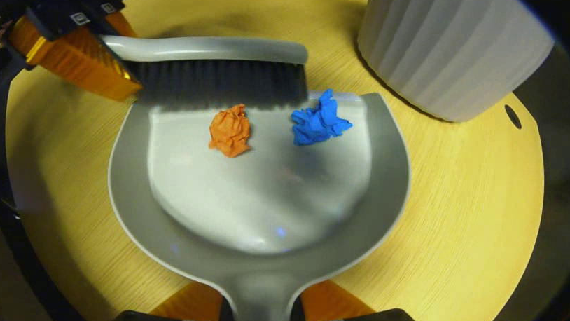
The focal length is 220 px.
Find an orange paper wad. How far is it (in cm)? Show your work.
Location: (231, 130)
Edge pixels: (209, 129), (250, 131)
Span in the image = sqrt((250 - 209)^2 + (131 - 129)^2) = 41 px
Physical span: about 3.4 cm
Depth = focal length * physical span / span in the image = 220 * 3.4 / 41 = 18.2 cm
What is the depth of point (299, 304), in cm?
9.3
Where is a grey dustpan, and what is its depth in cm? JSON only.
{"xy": [260, 191], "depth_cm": 17.9}
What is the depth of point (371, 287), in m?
0.163
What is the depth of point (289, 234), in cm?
16.4
